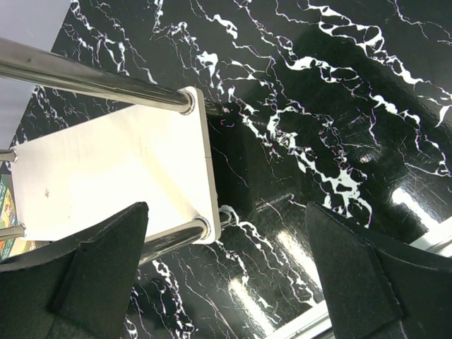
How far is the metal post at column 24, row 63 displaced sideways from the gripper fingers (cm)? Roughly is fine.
left: 13 cm
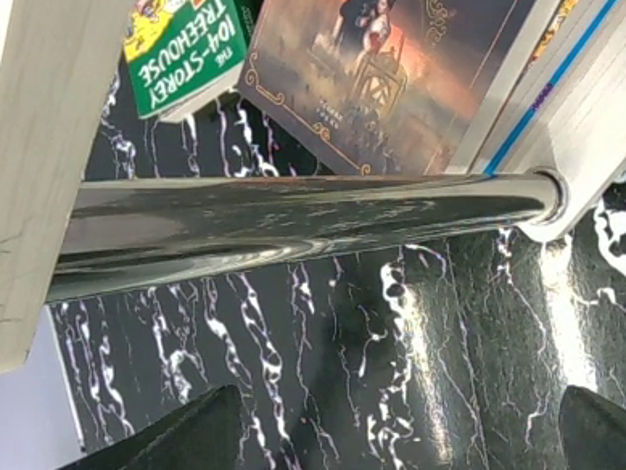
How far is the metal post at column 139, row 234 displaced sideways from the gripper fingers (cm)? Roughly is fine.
left: 6 cm
